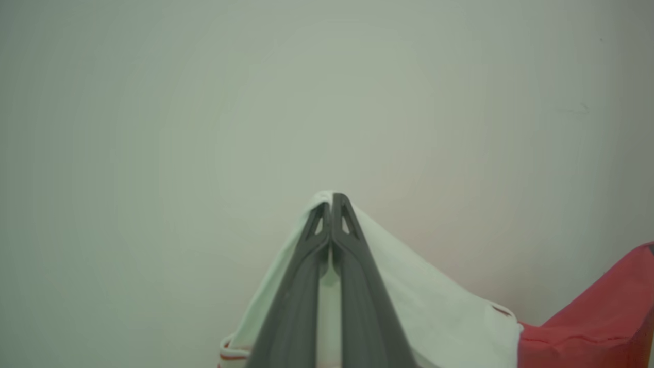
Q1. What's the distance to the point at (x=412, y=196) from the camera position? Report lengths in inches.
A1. Approximately 14.9 in

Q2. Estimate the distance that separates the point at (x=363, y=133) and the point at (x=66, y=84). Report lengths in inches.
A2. Approximately 13.2 in

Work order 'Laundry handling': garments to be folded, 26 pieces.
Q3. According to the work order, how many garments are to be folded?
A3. 26 pieces.

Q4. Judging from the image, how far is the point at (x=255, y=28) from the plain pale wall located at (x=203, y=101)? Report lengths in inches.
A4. Approximately 4.1 in

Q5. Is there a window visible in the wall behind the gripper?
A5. No, there is no window visible in the wall.

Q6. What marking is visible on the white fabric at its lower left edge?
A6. Thin reddish lines run along that edge of the white fabric.

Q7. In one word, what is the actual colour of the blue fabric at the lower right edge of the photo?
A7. Red.

